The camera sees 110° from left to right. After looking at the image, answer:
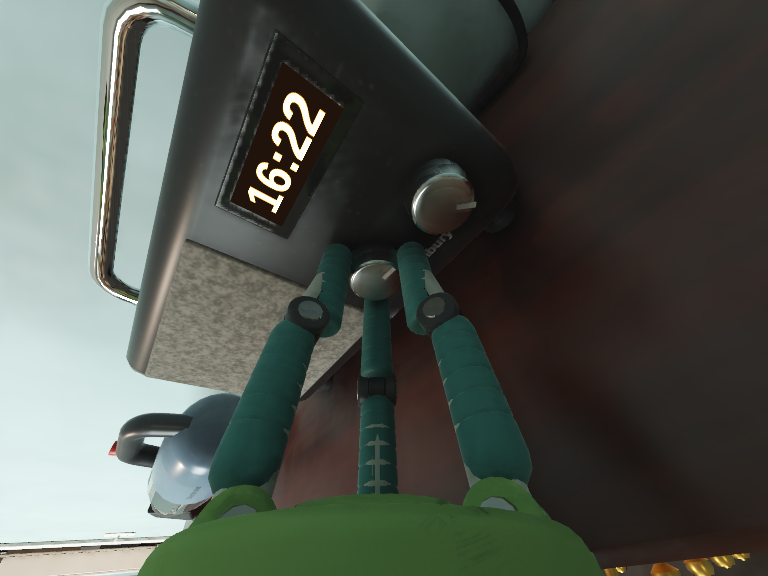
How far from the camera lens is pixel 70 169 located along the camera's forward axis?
241 millimetres

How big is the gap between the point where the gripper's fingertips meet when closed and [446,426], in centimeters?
7.9

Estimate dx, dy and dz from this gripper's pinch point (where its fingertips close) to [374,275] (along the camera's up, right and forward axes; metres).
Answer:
(0.005, 0.000, -0.001)

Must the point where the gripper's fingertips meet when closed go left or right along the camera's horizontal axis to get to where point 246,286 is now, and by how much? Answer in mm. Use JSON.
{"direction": "left", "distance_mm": 68}

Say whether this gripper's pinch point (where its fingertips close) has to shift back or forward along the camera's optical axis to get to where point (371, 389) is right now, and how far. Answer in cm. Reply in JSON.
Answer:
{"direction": "back", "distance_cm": 1.8}

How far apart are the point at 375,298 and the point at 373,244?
2.7cm

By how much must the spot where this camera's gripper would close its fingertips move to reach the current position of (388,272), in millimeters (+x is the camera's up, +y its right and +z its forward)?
(6, 6, -3)

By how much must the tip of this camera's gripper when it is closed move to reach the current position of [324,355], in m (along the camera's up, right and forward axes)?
(-0.049, -0.038, 0.063)

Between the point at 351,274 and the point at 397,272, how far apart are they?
2.2cm

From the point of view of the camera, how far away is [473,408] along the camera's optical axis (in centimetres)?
6.1

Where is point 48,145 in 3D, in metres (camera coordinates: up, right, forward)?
(0.119, -0.280, 0.228)

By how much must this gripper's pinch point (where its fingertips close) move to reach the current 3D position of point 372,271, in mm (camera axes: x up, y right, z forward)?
(7, -1, -3)

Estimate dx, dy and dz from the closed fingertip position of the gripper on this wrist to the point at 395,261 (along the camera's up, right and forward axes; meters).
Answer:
(0.012, 0.010, 0.000)

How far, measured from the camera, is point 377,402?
109mm

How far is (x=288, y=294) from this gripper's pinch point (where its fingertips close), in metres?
0.05

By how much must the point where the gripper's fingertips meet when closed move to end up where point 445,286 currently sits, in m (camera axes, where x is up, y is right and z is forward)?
(0.000, 0.044, 0.047)

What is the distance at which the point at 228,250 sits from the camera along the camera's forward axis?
0.13 meters

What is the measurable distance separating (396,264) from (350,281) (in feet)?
0.08

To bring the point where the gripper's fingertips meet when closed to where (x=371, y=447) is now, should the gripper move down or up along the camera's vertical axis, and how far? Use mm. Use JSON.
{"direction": "down", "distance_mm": 58}

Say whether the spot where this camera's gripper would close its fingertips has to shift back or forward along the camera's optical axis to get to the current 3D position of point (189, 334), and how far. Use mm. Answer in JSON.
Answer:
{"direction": "forward", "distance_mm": 34}
